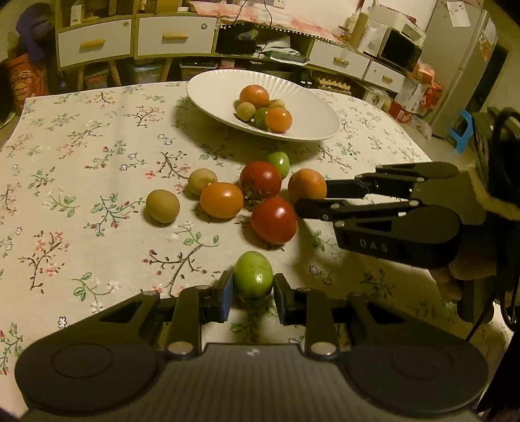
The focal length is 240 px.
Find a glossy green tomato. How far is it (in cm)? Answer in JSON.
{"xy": [253, 274], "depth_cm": 14.6}
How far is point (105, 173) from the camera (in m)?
0.20
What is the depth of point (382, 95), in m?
1.44
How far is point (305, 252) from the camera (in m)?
0.20
